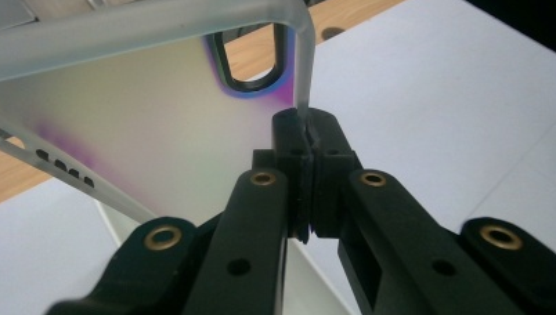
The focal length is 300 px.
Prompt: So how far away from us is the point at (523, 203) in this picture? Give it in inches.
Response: About 13.0in.

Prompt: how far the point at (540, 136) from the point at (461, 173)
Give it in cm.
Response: About 14.1cm.

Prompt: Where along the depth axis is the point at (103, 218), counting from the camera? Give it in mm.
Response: About 289mm.

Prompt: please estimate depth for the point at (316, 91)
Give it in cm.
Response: About 39.5cm.

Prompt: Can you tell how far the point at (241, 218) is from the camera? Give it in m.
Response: About 0.067m.

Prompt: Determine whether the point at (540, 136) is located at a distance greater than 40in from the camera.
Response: No.

